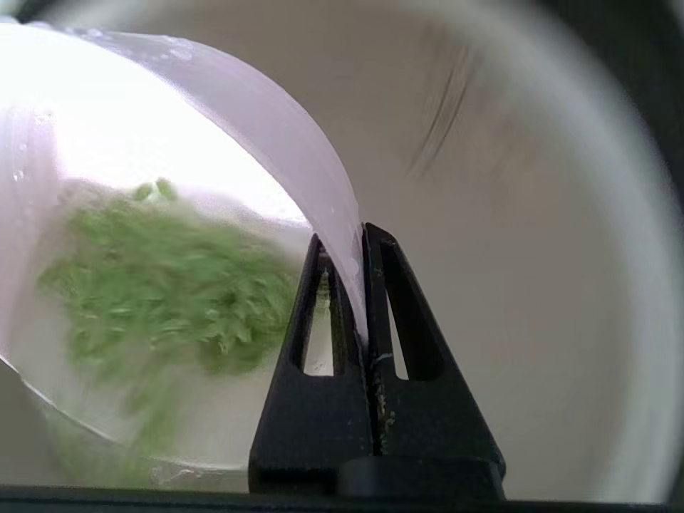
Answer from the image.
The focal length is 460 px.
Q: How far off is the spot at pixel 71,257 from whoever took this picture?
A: 17.1 centimetres.
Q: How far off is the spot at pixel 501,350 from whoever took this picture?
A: 30.2 centimetres.
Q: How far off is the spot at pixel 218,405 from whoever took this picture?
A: 18.1 centimetres.
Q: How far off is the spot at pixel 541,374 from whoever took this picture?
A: 30.3 centimetres.
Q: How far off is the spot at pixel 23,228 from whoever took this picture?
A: 16.1 centimetres.
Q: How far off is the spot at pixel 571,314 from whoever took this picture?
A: 30.9 centimetres.
